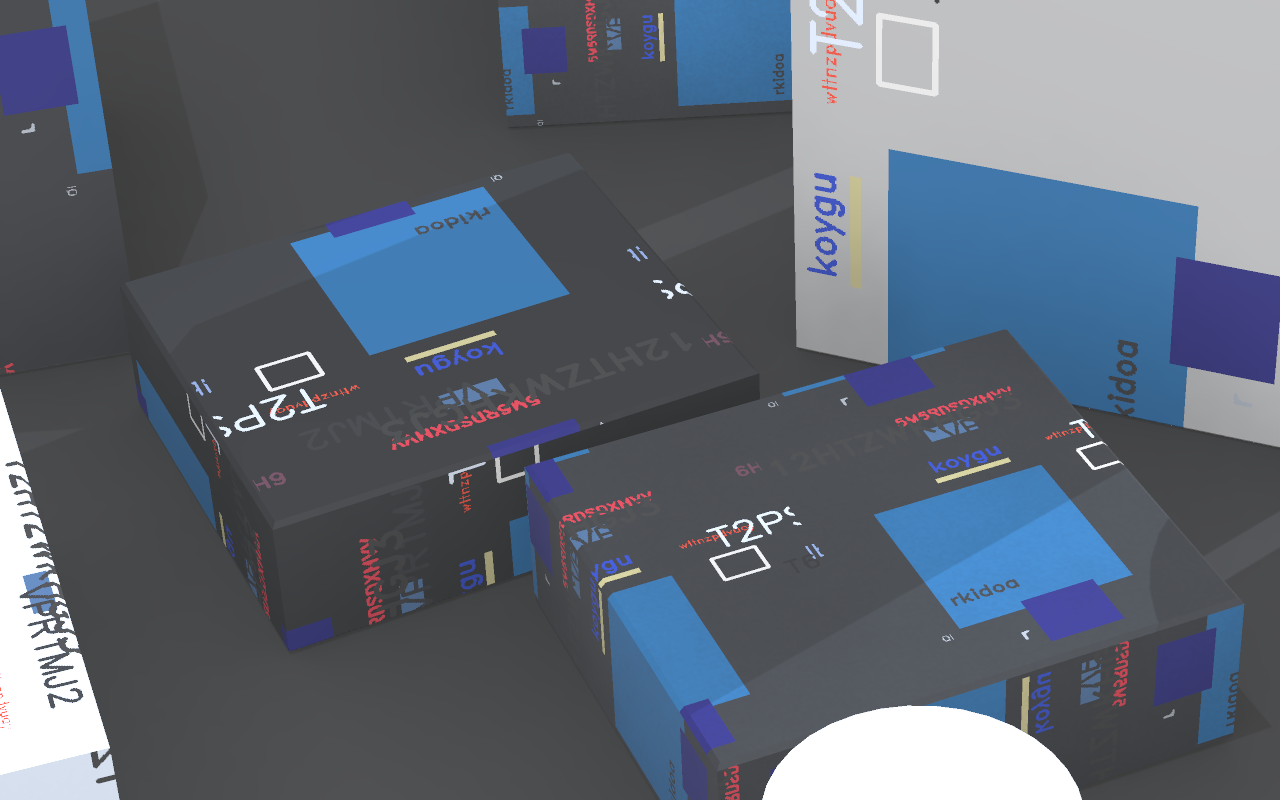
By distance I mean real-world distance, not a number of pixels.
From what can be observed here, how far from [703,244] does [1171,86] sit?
115 mm

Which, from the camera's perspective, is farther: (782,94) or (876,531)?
(782,94)

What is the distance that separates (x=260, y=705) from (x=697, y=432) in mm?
80

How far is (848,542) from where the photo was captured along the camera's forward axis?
51.3 cm

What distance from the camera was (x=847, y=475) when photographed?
52.6cm

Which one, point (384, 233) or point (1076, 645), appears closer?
point (1076, 645)

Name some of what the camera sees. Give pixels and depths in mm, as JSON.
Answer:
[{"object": "box", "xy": [414, 385], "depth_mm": 551}]

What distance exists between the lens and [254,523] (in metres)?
0.535

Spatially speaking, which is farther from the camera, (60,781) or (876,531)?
(876,531)

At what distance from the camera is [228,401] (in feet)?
1.803

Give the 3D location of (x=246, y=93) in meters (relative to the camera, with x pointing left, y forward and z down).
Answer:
(0.077, 0.673, -0.060)

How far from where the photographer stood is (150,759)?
522mm

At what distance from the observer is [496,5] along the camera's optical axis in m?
0.696

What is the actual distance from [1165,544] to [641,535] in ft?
0.256

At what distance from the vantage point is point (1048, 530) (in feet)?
1.683

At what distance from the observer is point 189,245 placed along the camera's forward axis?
632 mm

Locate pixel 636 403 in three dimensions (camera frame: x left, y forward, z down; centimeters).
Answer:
(0.1, 54.5, 0.1)

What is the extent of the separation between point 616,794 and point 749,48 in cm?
18.7
